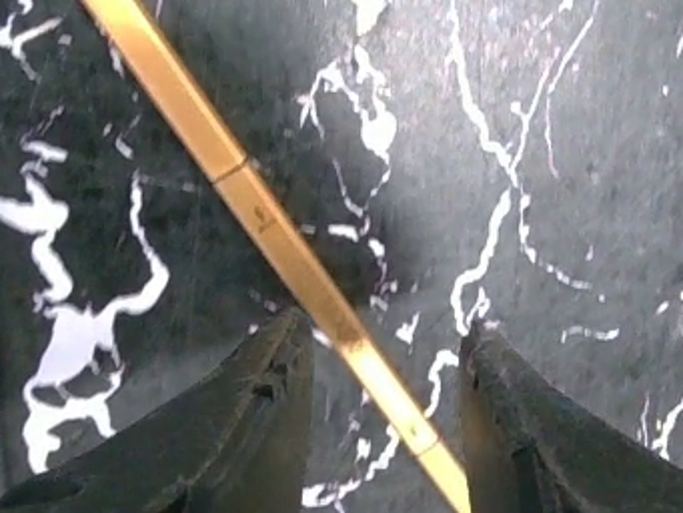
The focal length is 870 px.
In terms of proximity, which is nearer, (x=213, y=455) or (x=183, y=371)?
(x=213, y=455)

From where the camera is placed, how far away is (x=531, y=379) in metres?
0.110

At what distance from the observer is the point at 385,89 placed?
0.141 meters

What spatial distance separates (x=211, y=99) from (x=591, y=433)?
0.254 feet

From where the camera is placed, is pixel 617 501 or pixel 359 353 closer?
pixel 617 501

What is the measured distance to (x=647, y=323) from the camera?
181 mm

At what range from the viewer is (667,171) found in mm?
162

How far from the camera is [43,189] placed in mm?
137

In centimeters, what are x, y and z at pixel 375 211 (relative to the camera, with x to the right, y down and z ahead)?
(0.6, -0.8, 15.2)

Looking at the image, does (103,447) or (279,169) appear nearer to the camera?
(103,447)

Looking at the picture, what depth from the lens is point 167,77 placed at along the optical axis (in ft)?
0.431

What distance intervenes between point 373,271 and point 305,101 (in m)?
0.036

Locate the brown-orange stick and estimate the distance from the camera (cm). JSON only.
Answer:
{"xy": [223, 153], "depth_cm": 13.9}

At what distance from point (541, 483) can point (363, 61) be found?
0.081 m

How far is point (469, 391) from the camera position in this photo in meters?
0.130

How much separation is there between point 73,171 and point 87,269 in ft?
0.058

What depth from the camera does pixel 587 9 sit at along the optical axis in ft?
0.465

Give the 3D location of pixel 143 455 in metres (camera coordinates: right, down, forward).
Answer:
(-0.020, 0.020, 0.088)
